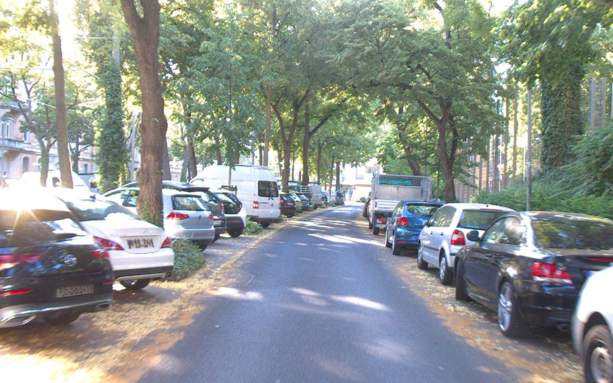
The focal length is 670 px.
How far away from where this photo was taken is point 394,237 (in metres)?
18.0

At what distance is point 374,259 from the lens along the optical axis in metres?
16.3

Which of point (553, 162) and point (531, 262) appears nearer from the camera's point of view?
point (531, 262)

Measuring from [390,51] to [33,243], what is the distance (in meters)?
29.9

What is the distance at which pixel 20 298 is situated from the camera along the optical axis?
6091 mm

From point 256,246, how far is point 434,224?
672 cm

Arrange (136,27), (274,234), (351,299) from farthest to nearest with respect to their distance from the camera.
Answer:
(274,234)
(136,27)
(351,299)

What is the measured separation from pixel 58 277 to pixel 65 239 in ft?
1.44

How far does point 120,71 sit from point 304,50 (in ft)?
40.7

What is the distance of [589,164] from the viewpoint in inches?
649

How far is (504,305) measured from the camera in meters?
7.91

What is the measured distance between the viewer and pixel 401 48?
29.7 metres

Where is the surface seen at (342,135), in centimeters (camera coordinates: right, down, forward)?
(358, -528, 6599)

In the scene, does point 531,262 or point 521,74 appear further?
point 521,74

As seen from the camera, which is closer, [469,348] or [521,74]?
[469,348]

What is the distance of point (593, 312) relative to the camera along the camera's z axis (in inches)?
211

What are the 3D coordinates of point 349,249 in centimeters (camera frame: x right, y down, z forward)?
(123, 157, 1904)

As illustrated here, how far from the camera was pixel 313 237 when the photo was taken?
78.1 ft

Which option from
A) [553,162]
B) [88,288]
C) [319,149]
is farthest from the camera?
[319,149]

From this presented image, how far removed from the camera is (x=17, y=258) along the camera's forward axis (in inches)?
243

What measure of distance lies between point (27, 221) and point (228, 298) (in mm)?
3931

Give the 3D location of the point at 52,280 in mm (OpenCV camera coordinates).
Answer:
(-2414, 808, 6386)

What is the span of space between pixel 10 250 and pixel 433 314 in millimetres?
5293
